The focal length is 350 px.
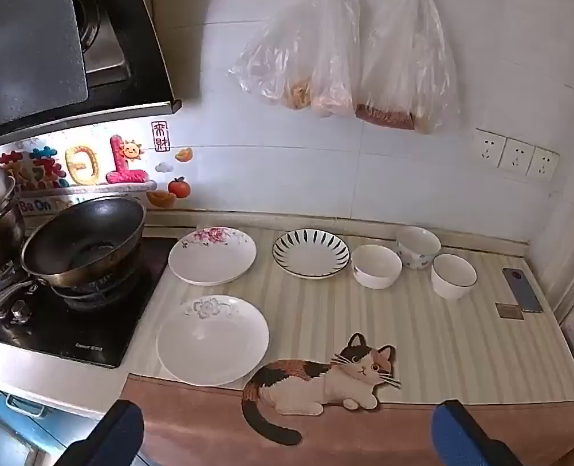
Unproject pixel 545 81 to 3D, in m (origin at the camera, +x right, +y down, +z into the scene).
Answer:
(0.591, -0.391, 0.603)

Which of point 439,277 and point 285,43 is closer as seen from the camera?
point 285,43

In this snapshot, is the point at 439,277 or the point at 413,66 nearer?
the point at 413,66

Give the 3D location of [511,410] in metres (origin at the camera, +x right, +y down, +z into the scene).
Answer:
(0.432, 0.313, 0.500)

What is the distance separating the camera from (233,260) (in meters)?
0.83

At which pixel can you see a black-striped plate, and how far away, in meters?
[310,252], 0.858 meters

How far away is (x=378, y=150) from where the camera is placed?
785 mm

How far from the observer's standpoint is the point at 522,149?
0.72 m

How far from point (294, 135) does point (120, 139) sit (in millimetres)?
442

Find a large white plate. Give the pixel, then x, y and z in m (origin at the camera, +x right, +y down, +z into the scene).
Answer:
(213,341), at (-0.141, 0.203, 0.634)

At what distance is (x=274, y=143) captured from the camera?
80.3 cm

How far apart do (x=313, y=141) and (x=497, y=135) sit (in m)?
0.44

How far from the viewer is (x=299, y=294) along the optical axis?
0.74 metres

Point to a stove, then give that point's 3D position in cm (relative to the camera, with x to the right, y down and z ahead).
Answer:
[54, 323], at (-52.4, 17.8, 64.5)

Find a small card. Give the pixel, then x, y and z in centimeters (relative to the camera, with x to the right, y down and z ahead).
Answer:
(510,311), at (53.9, 16.6, 70.7)

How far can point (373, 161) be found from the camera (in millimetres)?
805

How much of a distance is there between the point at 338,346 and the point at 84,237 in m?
0.64

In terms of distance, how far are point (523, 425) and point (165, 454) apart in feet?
2.25

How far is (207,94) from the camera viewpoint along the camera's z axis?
2.426 ft

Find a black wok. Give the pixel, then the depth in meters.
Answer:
[84,243], 0.750 meters

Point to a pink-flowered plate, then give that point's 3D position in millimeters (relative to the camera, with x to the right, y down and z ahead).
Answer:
(213, 255), at (-180, 53, 848)

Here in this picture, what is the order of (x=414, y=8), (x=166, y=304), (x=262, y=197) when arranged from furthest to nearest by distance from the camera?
(x=262, y=197), (x=166, y=304), (x=414, y=8)

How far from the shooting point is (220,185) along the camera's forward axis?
34.73 inches
